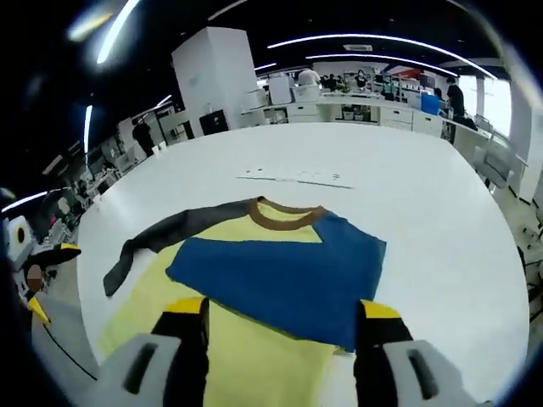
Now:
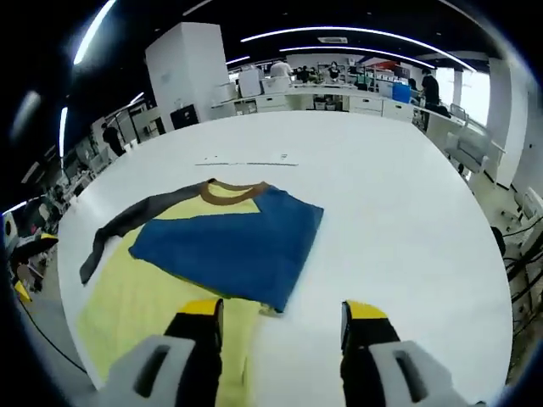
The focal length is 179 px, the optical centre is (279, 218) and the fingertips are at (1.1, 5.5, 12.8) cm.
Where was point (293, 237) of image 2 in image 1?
[359, 274]
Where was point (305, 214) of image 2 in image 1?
[369, 248]
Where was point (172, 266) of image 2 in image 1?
[218, 295]
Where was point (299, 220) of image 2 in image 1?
[364, 254]
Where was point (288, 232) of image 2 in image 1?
[353, 267]
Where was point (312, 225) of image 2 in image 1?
[378, 261]
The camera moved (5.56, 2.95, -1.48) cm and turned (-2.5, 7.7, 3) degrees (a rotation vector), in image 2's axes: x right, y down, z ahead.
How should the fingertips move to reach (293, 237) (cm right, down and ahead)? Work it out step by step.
In image 1: (359, 274)
Lens distortion: too large to triangulate
Estimated depth ≈ 22.0 cm
Right of the camera = (x - centre x) × depth / focal length = (293 - 279) × 22.0 / 179 = 1.7 cm
Down from the camera = (y - centre y) × depth / focal length = (237 - 218) × 22.0 / 179 = 2.3 cm
From the fingertips = (right, down, depth) - fingertips = (1.7, 2.3, 22.0) - (1.1, 5.5, 12.8) = (0.6, -3.2, 9.2) cm
Between the fingers? no
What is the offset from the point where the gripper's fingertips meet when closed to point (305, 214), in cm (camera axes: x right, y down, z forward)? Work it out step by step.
In image 1: (369, 248)
Lens distortion: too large to triangulate
Estimated depth ≈ 24.8 cm
Right of the camera ≈ 3.6 cm
Down from the camera ≈ -0.4 cm
From the fingertips = (right, down, depth) - fingertips = (3.6, -0.4, 24.8) - (1.1, 5.5, 12.8) = (2.5, -5.9, 12.0) cm
Between the fingers? no
